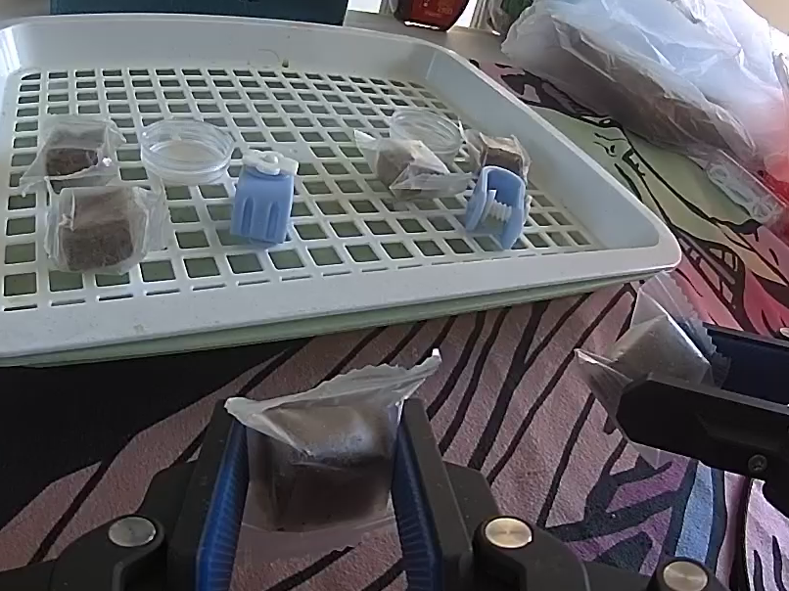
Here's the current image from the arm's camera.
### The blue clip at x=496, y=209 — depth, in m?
0.256 m

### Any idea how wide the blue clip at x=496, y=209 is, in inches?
1.0 in

